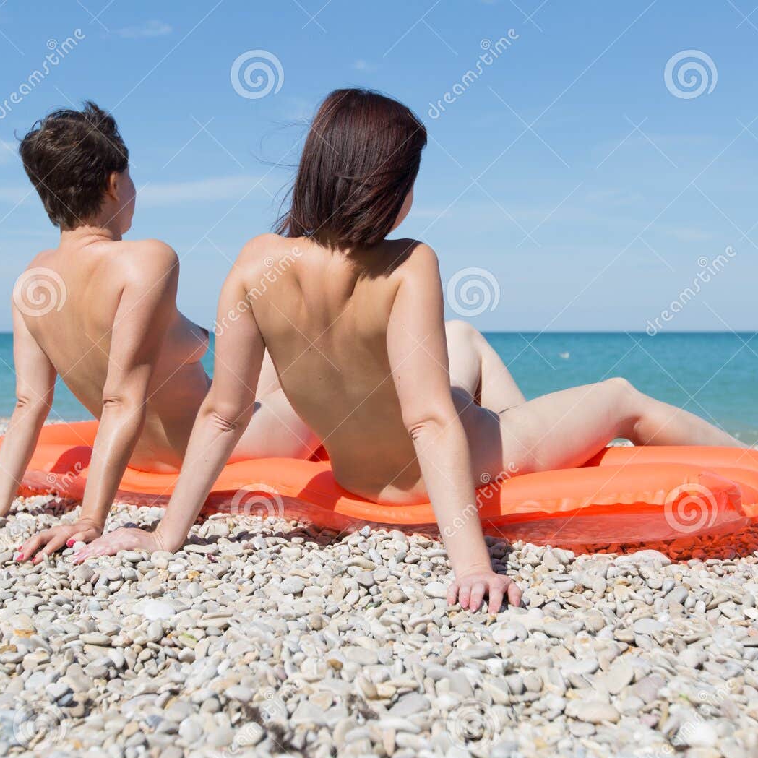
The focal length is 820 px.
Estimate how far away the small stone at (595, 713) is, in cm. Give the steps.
Opposite edges: (565, 712), (619, 712)
True size ≈ 14.2 cm
Size in pixels = 619 − 565 = 54 px
Distance = focal length × true size ÷ size in pixels = 820 × 14.2 ÷ 54 = 215.6 cm
